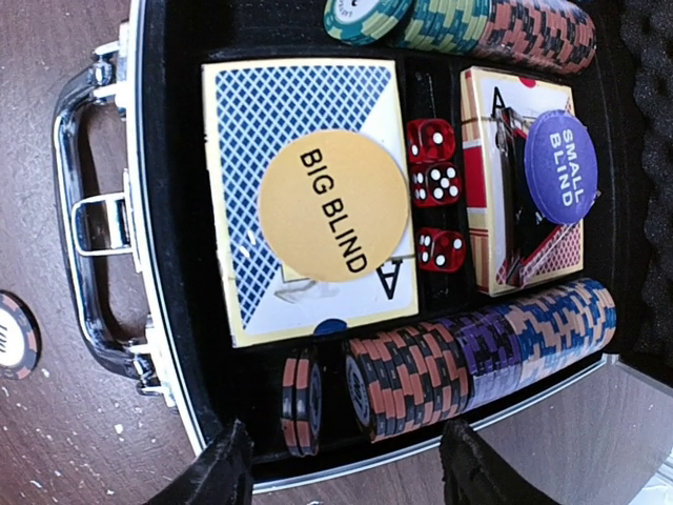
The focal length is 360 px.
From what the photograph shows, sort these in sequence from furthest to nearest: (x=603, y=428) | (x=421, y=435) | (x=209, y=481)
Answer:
1. (x=603, y=428)
2. (x=421, y=435)
3. (x=209, y=481)

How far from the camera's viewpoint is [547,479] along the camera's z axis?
20.8 cm

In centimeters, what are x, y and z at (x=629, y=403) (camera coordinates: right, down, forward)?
(26.5, 14.1, 23.3)

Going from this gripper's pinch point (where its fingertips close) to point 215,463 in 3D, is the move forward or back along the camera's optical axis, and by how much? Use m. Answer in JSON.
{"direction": "back", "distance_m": 0.024}

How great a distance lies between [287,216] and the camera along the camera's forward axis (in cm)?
10.3

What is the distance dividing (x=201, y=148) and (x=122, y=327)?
7.6cm

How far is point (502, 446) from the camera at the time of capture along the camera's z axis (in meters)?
0.183

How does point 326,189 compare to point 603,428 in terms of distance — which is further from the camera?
point 603,428

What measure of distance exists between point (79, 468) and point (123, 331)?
8.3 centimetres

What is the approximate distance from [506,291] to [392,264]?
0.054 metres

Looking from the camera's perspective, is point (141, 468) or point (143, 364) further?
point (141, 468)

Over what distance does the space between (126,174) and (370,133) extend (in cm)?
7.6

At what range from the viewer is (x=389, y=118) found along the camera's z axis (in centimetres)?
11.2

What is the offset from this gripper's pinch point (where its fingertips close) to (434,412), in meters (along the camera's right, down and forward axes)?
(0.030, 0.001, 0.018)

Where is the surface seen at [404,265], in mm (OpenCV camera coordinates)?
(21, 5, 119)

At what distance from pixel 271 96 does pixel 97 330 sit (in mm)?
102

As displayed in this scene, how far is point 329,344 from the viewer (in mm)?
124

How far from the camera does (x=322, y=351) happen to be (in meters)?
0.124

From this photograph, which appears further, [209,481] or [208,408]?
[208,408]

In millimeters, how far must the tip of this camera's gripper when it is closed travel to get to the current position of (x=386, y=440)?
37

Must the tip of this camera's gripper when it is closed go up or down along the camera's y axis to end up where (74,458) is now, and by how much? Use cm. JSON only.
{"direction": "down", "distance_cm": 4.3}

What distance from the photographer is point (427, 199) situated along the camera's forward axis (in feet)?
0.416

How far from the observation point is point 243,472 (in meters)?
0.083

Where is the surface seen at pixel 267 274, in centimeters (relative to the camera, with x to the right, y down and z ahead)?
(-2.2, 0.7, 10.6)

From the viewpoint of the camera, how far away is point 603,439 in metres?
0.227

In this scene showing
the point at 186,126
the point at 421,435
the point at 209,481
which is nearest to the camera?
the point at 209,481
